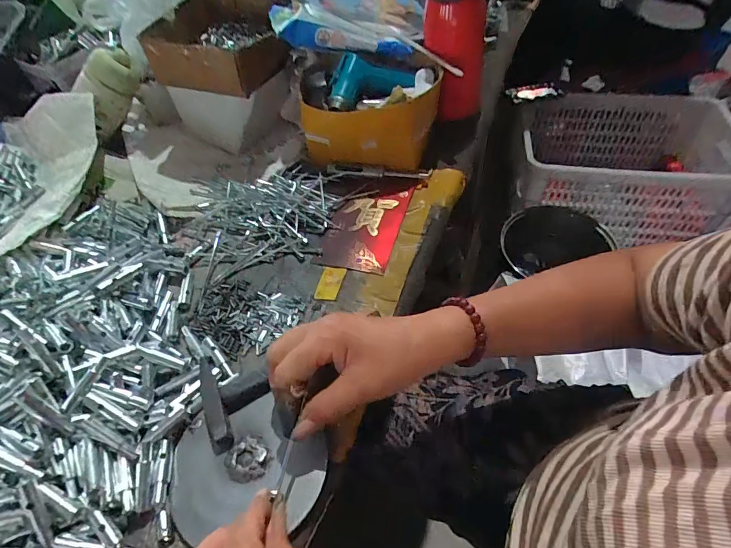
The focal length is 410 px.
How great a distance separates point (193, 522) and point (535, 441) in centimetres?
32.0

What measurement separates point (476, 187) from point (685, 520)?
0.998m

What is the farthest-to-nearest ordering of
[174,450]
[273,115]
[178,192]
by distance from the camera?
1. [273,115]
2. [178,192]
3. [174,450]

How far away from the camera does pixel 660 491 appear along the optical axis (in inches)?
9.41

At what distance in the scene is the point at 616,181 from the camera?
1.050 m

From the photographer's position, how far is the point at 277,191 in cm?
51.8

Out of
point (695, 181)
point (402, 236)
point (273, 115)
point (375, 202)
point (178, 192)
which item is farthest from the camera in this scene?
point (695, 181)

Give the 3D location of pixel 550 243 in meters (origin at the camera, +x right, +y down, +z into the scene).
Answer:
(0.555, -0.093, 1.238)

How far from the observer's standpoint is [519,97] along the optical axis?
1.258 metres

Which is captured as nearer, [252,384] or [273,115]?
[252,384]

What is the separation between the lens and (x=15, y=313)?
1.275 ft

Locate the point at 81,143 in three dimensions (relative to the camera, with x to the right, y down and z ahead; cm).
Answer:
(-41.1, -18.9, 59.8)

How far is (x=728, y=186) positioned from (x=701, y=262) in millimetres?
979

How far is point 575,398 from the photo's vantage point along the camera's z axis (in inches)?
17.79

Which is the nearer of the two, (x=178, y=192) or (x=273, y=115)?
(x=178, y=192)

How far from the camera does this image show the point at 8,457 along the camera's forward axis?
0.986 feet

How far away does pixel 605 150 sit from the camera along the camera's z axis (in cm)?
139.0

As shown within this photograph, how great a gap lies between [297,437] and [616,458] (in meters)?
0.218

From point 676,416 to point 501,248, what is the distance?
89.8 cm

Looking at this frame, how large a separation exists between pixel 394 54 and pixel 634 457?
525 mm

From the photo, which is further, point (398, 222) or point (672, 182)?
point (672, 182)

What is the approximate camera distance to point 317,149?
581 millimetres

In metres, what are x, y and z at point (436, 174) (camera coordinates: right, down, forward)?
(0.093, -0.131, 0.541)
